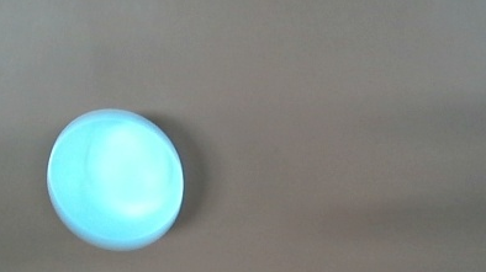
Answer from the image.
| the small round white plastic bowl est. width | 12 cm |
